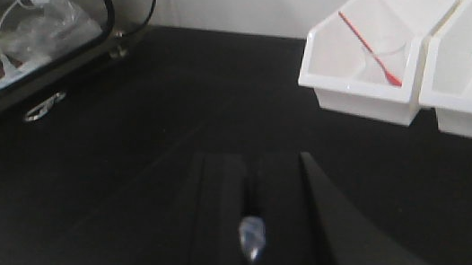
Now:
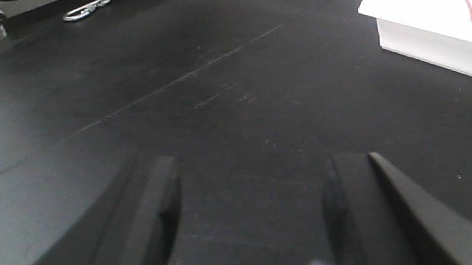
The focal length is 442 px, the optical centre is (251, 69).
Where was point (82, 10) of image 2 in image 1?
[40, 109]
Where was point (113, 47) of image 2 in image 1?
[81, 141]
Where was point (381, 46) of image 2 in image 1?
[321, 107]
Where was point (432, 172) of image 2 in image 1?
[379, 210]
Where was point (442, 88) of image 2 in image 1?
[374, 137]
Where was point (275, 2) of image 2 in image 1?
[222, 76]
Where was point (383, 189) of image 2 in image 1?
on the gripper
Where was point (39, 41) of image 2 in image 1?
[3, 147]
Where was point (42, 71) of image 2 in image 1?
[16, 177]
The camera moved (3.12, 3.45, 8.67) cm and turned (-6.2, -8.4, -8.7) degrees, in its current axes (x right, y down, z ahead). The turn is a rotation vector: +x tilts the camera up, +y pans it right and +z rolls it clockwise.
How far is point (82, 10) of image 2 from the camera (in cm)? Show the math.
Same point in image 1: (40, 109)
Lens distortion: small
With the camera's turn undone = (40, 109) rotated by (6.2, 8.4, 8.7) degrees = (115, 34)
Disparity in x = 115 - 82 = 33 px
Pixels from centre = 115 - 251 = -136 px
Depth = (focal length * move right - pixels from centre * move ahead) / disparity = (442 * 3.12 - (-136) * 8.67) / 33 = (1379.04 - (-1179.12)) / 33 = 2558.16 / 33 = 77.5 cm
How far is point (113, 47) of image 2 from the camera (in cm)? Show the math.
Same point in image 1: (81, 141)
Lens distortion: small
With the camera's turn undone = (81, 141) rotated by (6.2, 8.4, 8.7) degrees = (148, 70)
Disparity in x = 148 - 113 = 35 px
Pixels from centre = 148 - 251 = -103 px
Depth = (focal length * move right - pixels from centre * move ahead) / disparity = (442 * 3.12 - (-103) * 8.67) / 35 = (1379.04 - (-893.01)) / 35 = 2272.05 / 35 = 64.9 cm
